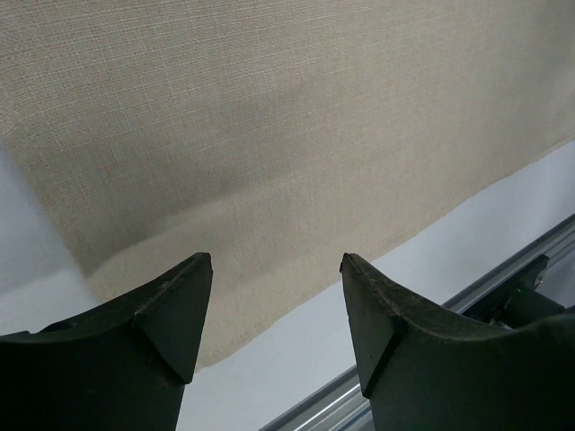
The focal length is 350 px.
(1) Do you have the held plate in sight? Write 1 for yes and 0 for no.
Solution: 0
